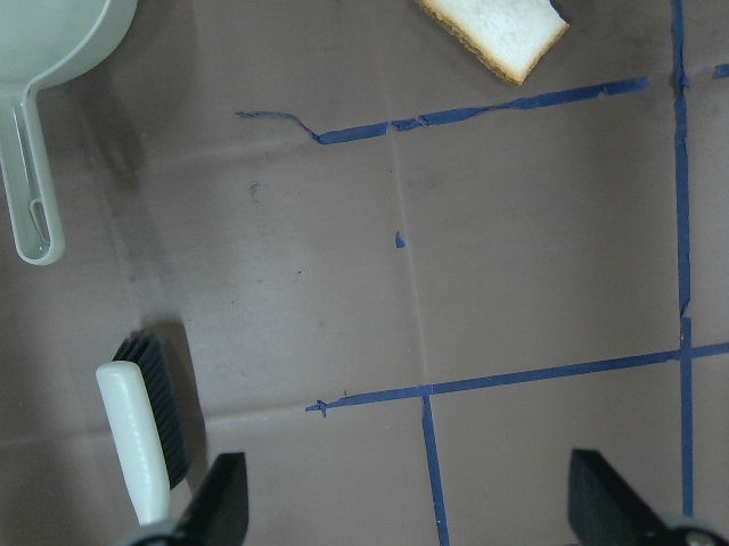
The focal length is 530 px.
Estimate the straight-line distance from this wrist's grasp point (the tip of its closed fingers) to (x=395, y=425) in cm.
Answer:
35.4

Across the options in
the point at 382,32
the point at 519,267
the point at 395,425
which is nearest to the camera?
the point at 382,32

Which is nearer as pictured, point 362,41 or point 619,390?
point 362,41

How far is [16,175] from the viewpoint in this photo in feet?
1.253

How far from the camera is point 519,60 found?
16.07 inches

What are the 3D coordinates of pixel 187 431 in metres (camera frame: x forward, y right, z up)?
(0.511, -0.173, -0.153)

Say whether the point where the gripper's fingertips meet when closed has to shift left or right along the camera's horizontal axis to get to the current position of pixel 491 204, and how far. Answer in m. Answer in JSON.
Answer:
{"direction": "right", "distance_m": 0.094}

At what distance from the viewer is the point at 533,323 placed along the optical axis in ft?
1.556

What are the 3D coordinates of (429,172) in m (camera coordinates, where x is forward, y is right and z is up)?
(0.446, 0.053, 0.085)

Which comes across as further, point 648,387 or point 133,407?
point 648,387

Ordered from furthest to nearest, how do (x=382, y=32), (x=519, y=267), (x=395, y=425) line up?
1. (x=395, y=425)
2. (x=519, y=267)
3. (x=382, y=32)

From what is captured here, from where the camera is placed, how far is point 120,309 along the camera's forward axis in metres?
0.484

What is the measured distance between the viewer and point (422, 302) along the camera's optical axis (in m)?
0.473

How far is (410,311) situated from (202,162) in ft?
0.727

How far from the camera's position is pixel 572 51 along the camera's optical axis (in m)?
0.420

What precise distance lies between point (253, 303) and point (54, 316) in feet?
0.614

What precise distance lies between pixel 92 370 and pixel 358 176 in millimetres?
310

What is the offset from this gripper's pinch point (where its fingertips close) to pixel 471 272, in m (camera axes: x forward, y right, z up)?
(0.305, 0.080, 0.058)

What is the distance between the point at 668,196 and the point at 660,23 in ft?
0.450

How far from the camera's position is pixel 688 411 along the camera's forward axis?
19.29 inches

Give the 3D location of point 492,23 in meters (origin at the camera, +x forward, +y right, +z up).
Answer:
(0.403, 0.096, 0.191)

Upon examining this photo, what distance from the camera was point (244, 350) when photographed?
49.0 centimetres

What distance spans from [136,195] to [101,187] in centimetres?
3.0

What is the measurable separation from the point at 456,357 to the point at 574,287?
0.398 feet

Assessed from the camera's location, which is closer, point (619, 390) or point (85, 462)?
point (619, 390)

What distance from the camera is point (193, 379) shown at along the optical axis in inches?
19.62

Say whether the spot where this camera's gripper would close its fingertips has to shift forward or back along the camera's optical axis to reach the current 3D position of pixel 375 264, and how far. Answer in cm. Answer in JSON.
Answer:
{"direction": "forward", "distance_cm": 30.6}
